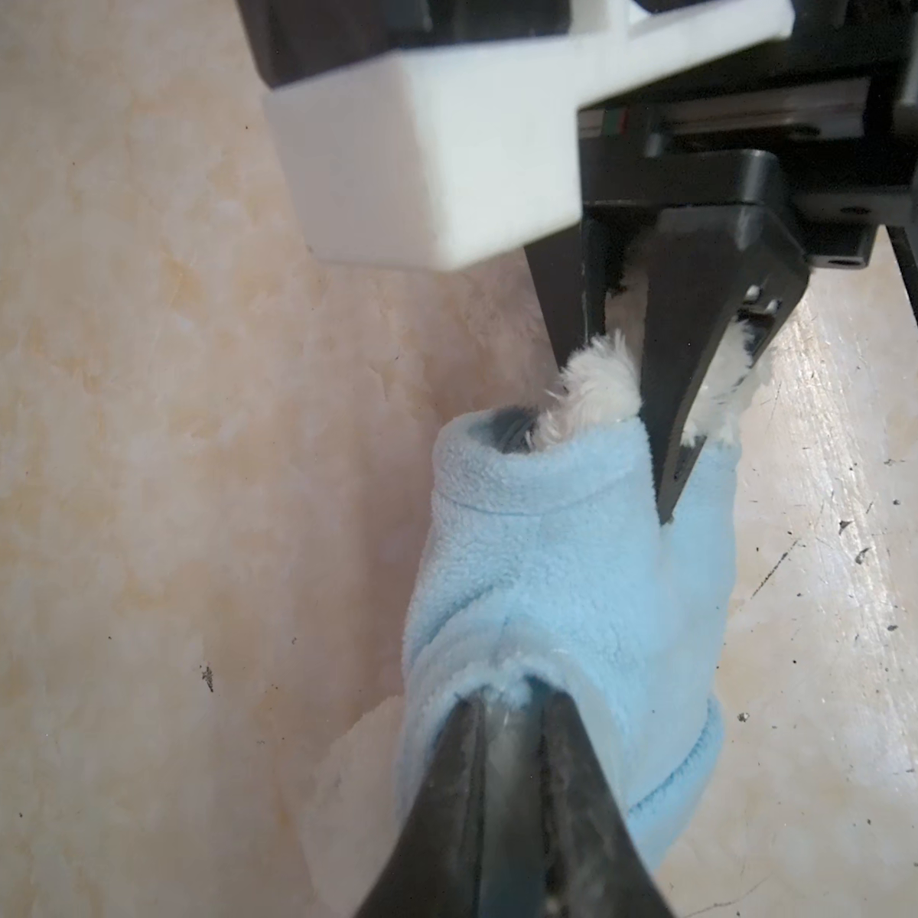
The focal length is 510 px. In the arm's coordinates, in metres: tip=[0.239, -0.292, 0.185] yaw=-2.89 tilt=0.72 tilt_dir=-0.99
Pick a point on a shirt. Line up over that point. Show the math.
Shirt: at (563, 555)
Spot straight below the gripper: (505, 733)
Offset right in the image ~ 0.009 m
Offset up in the image ~ 0.030 m
Image right, in the arm's axes = (cos(yaw), sin(yaw)) = (cos(-2.89), sin(-2.89)) = (-0.969, -0.249)
Image up, in the arm's axes = (-sin(yaw), cos(yaw)) = (0.249, -0.969)
Move = offset right * image right + offset up * image up = 0.009 * (-0.969, -0.249) + 0.030 * (0.249, -0.969) = (-0.001, -0.031) m
Goal = tip + move = (0.239, -0.292) + (-0.001, -0.031) = (0.238, -0.323) m
Length of the move = sqrt((-0.001)**2 + (-0.031)**2) = 0.031 m
Already lined up (within 0.02 m)? 0.031 >= 0.02, so no
